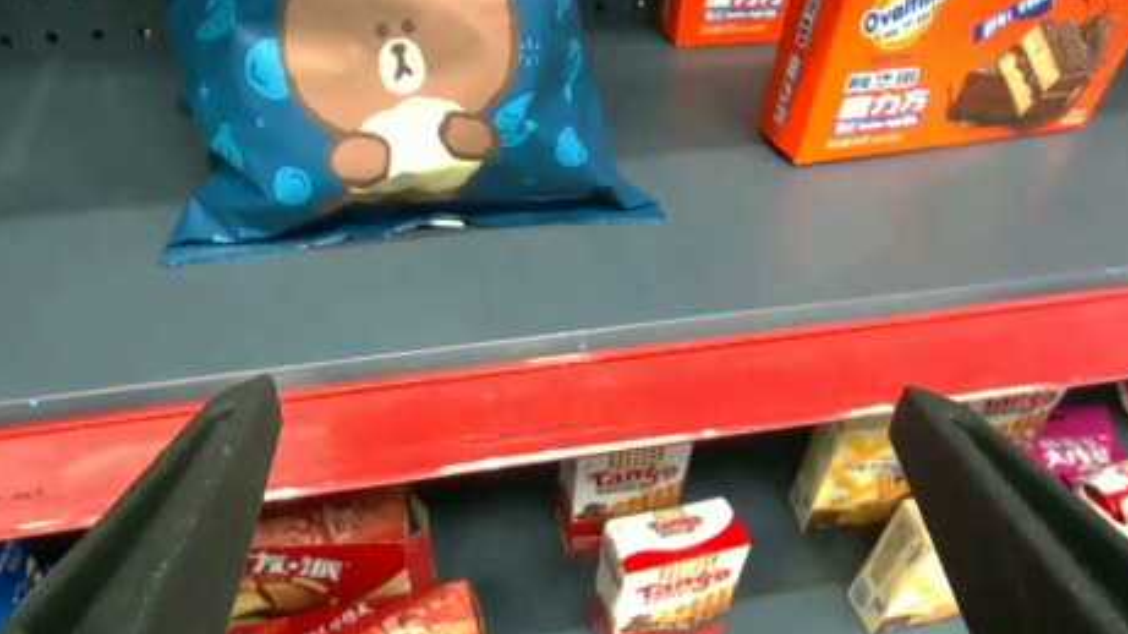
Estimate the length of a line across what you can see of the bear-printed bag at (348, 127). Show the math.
Physical size ≈ 16.8 cm
Edge pixels: (201, 127), (605, 127)
Size in the image = 605 - 201 = 404 px
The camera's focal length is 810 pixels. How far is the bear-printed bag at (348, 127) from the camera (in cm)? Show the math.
Distance from the camera = focal length * physical size / size in the image = 810 * 16.8 / 404 = 33.7 cm
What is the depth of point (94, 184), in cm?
38.1
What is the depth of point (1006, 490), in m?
0.100
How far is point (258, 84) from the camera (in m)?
0.305
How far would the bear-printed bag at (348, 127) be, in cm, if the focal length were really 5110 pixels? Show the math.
Distance from the camera = focal length * physical size / size in the image = 5110 * 16.8 / 404 = 212.5 cm
